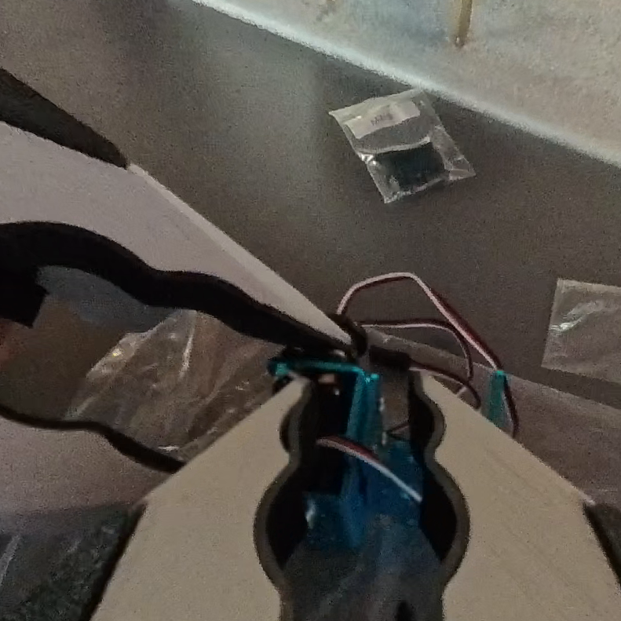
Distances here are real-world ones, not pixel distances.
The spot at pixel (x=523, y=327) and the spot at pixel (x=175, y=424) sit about 12.6 centimetres from each other.
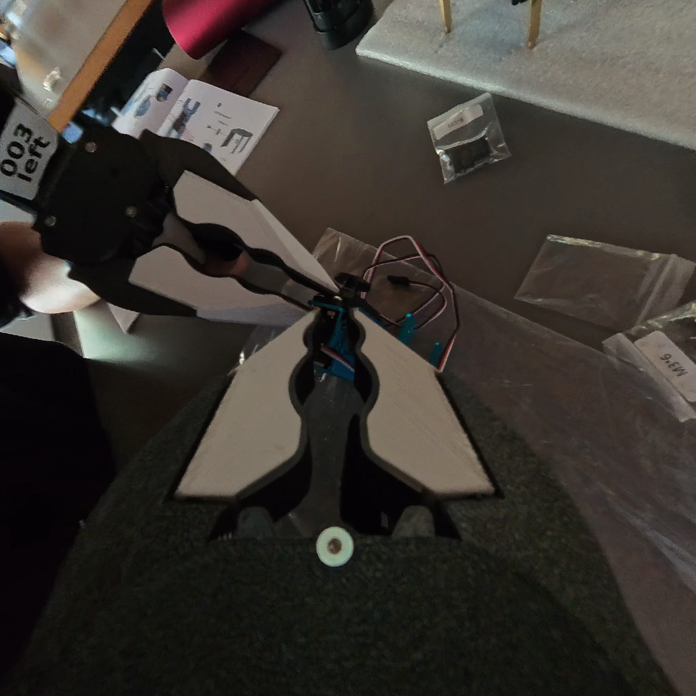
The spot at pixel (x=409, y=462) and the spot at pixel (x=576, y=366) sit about 12.7 centimetres from each other.
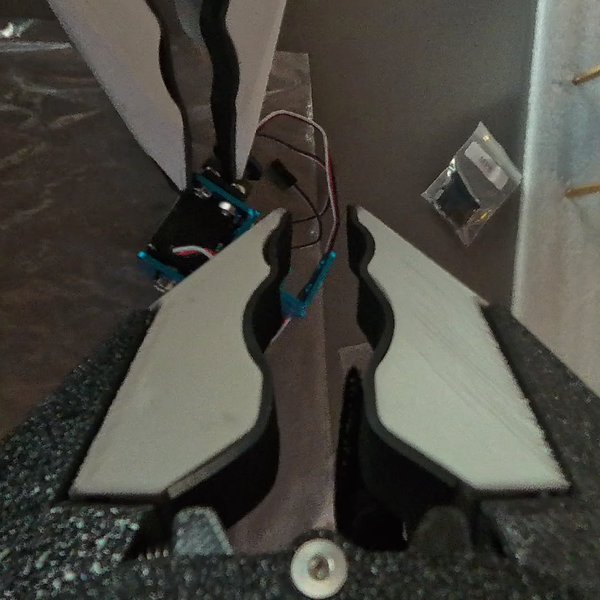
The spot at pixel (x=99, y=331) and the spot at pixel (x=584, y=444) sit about 18.3 centimetres from each other.
